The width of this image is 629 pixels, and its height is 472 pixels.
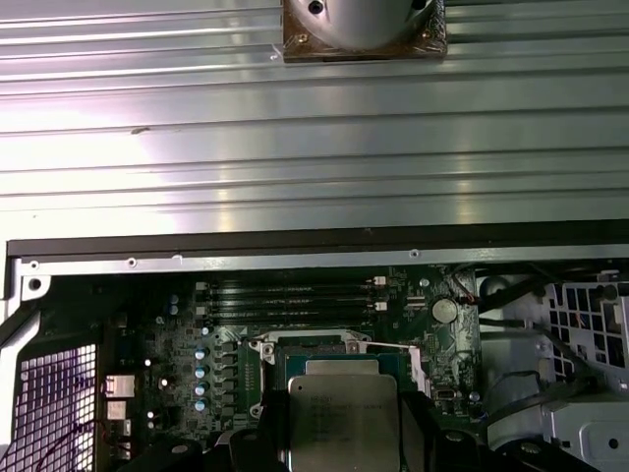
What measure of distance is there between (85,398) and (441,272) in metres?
0.295

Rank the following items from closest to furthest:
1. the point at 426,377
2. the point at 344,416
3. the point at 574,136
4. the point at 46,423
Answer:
the point at 344,416 < the point at 46,423 < the point at 426,377 < the point at 574,136

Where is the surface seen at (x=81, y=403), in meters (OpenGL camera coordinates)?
(-0.168, -0.117, -0.279)

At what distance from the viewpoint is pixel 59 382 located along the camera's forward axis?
0.257 m

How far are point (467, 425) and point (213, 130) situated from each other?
35.1 cm

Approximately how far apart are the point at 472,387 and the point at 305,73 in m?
0.328

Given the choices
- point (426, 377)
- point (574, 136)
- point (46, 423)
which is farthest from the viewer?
point (574, 136)

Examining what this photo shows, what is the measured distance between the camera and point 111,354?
31.5 cm

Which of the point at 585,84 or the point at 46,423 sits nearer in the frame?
the point at 46,423

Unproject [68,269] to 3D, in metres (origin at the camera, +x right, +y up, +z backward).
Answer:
(-0.122, -0.014, -0.192)

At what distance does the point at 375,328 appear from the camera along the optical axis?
32.8cm

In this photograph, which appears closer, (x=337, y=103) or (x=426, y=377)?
(x=426, y=377)

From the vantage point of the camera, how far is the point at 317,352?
1.059ft

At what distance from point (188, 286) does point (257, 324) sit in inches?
2.74

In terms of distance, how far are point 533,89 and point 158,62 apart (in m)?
0.374

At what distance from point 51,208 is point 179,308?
17.8 centimetres

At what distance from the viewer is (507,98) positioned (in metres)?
0.375

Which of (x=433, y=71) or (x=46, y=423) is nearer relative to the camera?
(x=46, y=423)

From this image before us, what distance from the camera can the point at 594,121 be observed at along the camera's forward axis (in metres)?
0.368

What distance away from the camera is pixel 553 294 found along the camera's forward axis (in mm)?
324

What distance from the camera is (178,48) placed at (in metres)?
0.396

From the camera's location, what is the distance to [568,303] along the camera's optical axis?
0.305 meters

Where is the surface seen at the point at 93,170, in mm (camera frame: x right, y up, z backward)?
(-219, 71, -386)
